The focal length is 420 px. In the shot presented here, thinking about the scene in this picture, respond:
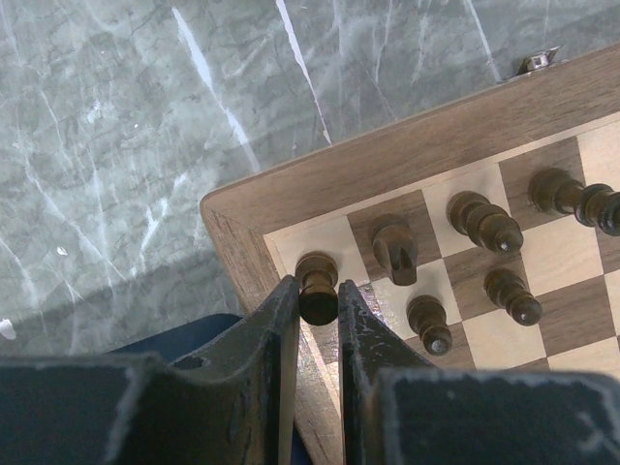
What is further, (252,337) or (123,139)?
(123,139)

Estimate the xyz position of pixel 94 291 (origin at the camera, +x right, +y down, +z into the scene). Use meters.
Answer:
(-0.102, 0.028, 0.206)

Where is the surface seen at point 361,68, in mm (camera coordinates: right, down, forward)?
(22, -68, 172)

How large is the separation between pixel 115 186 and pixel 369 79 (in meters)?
0.120

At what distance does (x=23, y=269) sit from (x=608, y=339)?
0.877 feet

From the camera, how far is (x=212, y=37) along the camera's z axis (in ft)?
0.566

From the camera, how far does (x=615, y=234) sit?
0.115 meters

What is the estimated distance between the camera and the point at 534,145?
0.498ft

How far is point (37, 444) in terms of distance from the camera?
3.2cm

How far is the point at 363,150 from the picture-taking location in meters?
0.156

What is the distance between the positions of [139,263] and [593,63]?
205 mm

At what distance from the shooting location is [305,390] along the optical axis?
185mm

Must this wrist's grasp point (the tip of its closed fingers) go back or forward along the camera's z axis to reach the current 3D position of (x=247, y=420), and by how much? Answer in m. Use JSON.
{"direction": "back", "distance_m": 0.087}

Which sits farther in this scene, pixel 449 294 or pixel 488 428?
pixel 449 294

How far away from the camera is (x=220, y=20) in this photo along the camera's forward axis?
170mm

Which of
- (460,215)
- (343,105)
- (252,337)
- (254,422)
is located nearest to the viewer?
(254,422)

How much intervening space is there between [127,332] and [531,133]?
0.202 meters

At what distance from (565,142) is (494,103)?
1.25 inches

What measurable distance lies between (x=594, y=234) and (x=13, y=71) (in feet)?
0.811

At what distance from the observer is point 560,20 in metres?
0.162

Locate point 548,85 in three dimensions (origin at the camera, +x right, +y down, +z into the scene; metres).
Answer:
(0.087, -0.053, 0.146)

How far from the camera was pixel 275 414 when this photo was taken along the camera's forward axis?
0.282ft

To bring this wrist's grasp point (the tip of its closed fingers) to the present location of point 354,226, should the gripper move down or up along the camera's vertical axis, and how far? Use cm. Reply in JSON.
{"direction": "up", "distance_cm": 2.1}

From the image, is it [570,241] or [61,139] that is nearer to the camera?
[570,241]

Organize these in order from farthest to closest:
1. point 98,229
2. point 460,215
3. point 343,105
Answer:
point 98,229 > point 343,105 > point 460,215

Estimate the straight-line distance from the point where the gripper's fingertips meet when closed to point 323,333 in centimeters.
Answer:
3.7

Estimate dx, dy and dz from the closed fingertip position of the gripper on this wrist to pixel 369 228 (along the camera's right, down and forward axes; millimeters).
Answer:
(19, -20, 15)
